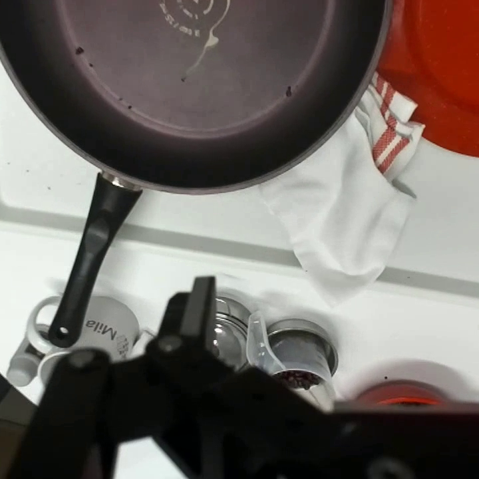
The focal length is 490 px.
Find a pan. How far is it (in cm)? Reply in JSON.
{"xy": [194, 92], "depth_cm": 45.1}
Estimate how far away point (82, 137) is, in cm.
43.0
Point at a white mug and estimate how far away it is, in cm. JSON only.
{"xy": [112, 326], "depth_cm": 54.6}
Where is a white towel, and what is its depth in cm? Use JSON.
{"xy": [333, 200], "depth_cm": 46.9}
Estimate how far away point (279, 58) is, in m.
0.431
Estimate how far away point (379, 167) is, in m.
0.413
